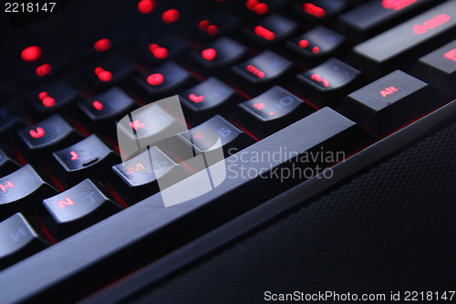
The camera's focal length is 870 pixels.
Query: What is the longest measurement of the keycap at (390, 102), in mm? Format: JSON
Result: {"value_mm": 23}
